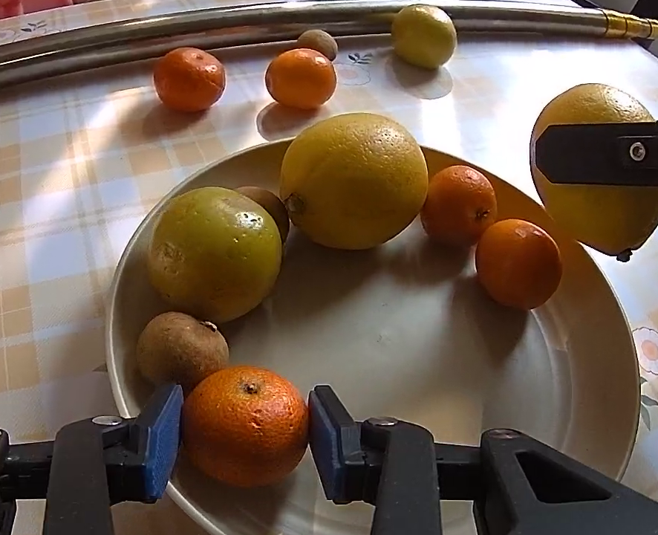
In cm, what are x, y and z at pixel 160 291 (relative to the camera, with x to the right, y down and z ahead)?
(-5.5, 0.8, 17.6)

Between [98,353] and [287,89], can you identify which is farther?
[287,89]

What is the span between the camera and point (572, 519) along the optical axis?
6.8 centimetres

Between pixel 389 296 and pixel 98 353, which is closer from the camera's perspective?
pixel 98 353

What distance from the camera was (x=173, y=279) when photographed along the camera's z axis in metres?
0.172

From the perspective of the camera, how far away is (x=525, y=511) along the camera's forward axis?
0.071 meters

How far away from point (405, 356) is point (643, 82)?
41.5 cm

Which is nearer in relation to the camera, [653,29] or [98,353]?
[98,353]

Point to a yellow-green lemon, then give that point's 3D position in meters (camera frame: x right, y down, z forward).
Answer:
[424, 36], at (0.068, -0.154, 0.349)

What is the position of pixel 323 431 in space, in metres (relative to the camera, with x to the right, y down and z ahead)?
(-0.001, 0.036, 0.119)

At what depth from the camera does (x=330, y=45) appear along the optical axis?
1.103 ft

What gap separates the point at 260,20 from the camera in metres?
0.341

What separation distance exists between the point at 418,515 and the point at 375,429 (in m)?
0.034

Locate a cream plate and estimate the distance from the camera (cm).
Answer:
(586, 432), 18.8 cm

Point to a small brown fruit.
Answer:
[316, 43]

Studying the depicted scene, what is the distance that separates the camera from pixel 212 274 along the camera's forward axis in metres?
0.172

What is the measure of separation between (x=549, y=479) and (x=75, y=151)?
0.858 ft

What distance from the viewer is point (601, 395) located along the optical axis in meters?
0.193

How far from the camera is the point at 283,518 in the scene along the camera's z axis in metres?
0.149
